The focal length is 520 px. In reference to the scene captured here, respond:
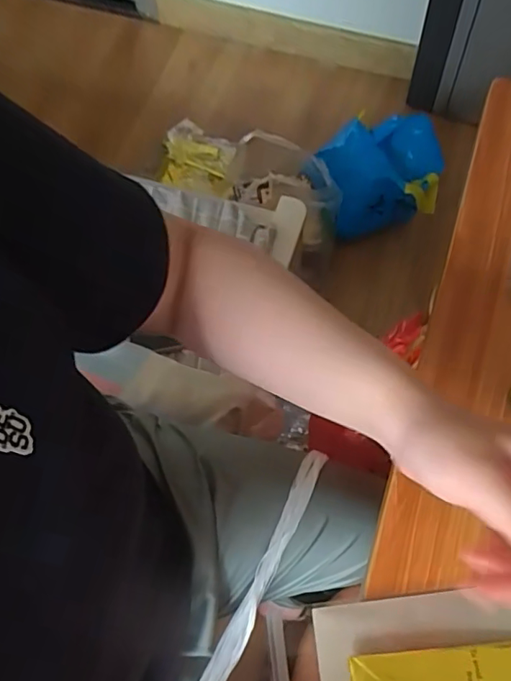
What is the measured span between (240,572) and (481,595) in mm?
300

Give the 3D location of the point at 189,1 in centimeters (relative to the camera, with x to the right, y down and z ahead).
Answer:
(-17.5, -94.1, 181.9)

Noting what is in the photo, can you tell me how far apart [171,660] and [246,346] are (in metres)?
0.36

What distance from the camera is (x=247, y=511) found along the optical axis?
53.0cm

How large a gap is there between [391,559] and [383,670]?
0.07 metres

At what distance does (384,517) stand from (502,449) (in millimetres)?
129

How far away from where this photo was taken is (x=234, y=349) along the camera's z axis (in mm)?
379

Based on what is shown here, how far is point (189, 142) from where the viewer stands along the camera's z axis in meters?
1.60

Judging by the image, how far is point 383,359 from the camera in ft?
1.00

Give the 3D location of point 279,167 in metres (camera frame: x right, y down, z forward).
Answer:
(0.067, -0.370, 1.333)

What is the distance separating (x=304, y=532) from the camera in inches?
21.58

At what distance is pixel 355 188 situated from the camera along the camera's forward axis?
134.5 cm

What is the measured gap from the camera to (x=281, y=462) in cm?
59.3

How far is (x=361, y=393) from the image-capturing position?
301mm

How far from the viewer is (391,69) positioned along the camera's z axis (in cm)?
175.6

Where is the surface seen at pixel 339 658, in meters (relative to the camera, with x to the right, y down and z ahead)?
(0.053, 0.202, 0.284)
